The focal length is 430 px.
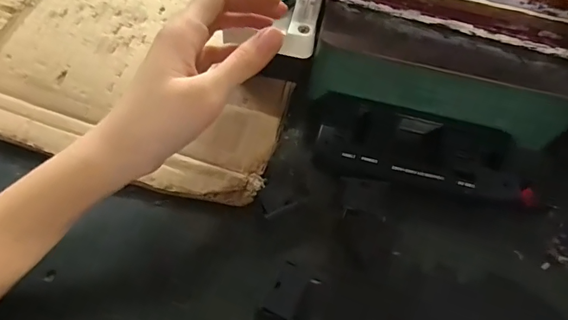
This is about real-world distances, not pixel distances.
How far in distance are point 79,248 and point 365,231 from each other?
7.29 inches

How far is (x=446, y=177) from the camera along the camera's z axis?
30.3 cm

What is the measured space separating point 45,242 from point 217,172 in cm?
11.6

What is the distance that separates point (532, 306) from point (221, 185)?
0.731 feet

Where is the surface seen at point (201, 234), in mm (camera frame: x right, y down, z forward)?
(-55, 49, 288)

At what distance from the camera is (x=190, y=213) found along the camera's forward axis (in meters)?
0.293

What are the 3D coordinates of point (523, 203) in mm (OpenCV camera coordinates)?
(168, 31, 303)

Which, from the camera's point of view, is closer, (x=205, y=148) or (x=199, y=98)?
(x=199, y=98)

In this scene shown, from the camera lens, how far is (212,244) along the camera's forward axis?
0.936 feet

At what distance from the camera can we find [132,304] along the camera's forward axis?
268mm

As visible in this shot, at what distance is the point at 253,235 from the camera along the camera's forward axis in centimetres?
28.4

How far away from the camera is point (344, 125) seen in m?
0.318

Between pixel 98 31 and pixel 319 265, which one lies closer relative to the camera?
pixel 319 265

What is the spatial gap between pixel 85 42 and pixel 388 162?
0.254m

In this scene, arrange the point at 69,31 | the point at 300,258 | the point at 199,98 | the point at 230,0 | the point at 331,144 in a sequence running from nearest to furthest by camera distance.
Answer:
the point at 199,98, the point at 230,0, the point at 300,258, the point at 331,144, the point at 69,31

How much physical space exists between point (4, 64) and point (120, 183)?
0.581 ft

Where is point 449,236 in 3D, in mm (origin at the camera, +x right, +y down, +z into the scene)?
(113, 52, 294)

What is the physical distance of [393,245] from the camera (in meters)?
0.290

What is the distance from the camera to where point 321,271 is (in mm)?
278

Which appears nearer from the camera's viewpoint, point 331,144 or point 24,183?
point 24,183

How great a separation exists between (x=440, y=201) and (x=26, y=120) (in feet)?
0.984

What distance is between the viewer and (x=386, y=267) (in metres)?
0.284

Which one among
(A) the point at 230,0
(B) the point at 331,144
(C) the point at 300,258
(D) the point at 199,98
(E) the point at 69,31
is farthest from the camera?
(E) the point at 69,31
